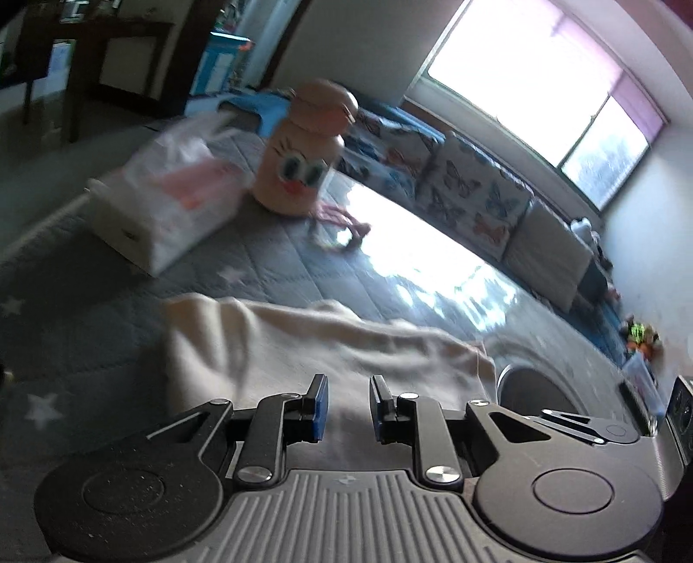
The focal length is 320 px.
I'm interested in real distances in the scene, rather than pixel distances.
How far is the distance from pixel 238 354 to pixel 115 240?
14.6 cm

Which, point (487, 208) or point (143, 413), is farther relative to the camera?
point (487, 208)

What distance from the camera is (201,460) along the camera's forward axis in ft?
0.20

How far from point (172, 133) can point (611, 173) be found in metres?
3.32

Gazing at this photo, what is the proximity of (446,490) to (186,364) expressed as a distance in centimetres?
14.1

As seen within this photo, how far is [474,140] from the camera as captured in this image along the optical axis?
204.8 centimetres

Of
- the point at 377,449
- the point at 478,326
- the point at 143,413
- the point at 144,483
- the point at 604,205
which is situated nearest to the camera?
the point at 144,483

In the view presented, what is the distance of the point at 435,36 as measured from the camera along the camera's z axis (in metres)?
1.33

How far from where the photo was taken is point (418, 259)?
1.440ft

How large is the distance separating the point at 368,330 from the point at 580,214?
9.844ft

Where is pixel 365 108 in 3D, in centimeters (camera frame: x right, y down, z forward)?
(8.9, -108.4, 155.3)

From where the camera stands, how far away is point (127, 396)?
0.497 ft

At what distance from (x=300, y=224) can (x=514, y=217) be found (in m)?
1.69

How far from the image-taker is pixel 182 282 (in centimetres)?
22.7

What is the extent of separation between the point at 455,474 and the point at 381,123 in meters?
1.75

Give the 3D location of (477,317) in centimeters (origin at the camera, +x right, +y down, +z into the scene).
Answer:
(17.2, 1.8, 40.8)

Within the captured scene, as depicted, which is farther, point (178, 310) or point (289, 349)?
point (289, 349)

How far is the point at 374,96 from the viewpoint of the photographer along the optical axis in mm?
1614

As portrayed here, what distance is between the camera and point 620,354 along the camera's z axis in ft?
4.75

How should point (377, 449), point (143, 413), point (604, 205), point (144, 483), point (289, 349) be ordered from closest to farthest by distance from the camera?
point (144, 483) < point (143, 413) < point (377, 449) < point (289, 349) < point (604, 205)

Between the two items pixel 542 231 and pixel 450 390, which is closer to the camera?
pixel 450 390

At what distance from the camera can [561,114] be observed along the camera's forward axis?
192.6 cm

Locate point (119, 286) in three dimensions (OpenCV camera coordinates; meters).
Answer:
(-0.171, -0.013, 0.194)
